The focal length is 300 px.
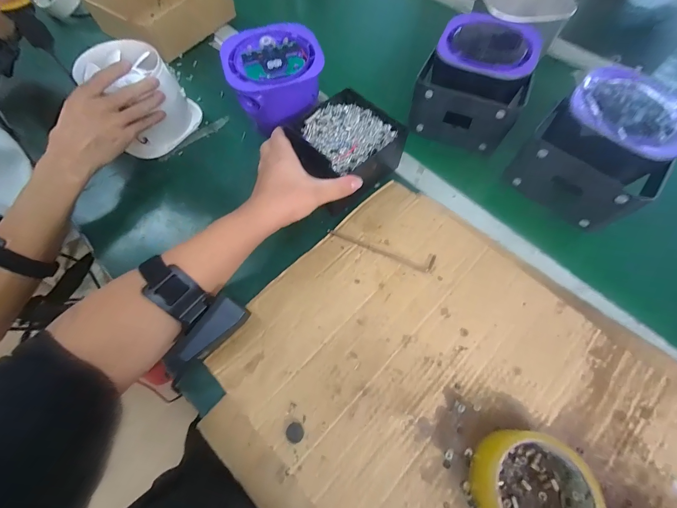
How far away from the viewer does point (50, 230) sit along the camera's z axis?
38.1 cm

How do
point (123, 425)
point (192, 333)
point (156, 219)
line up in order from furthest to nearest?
point (123, 425) → point (156, 219) → point (192, 333)

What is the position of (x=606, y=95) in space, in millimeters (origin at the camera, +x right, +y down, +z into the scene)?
(342, -203, 384)

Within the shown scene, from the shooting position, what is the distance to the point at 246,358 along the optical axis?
1.092 ft

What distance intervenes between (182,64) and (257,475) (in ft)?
2.231

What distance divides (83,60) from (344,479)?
62.5 cm

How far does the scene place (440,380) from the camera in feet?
1.057

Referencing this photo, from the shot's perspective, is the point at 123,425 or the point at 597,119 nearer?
the point at 597,119

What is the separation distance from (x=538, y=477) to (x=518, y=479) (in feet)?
0.061

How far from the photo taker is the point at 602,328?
34.6cm

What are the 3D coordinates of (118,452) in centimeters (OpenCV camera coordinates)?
(-56.7, 51.2, 77.6)

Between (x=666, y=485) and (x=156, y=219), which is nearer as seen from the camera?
(x=666, y=485)

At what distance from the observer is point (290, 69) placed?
0.420 meters

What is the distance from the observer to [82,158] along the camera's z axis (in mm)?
380

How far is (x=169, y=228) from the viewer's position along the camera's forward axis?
423 millimetres

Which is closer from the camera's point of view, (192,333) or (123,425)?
(192,333)

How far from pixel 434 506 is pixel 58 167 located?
55.5cm

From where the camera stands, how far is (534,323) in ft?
1.149

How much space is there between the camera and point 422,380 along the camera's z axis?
0.322 metres

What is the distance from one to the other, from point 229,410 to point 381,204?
307 mm

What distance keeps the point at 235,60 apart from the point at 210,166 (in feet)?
0.511

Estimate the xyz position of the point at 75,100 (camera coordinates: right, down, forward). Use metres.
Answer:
(-0.318, -0.186, 0.364)

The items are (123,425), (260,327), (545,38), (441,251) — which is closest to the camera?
(260,327)
